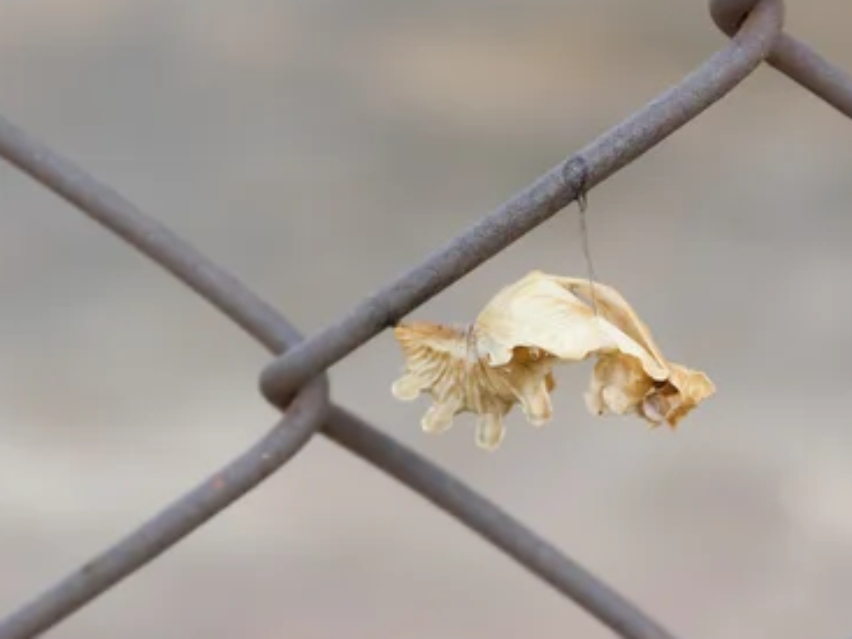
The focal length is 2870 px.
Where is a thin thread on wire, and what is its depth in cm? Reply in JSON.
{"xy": [581, 198], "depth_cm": 25.6}
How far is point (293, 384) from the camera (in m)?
0.28
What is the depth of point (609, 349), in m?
0.26
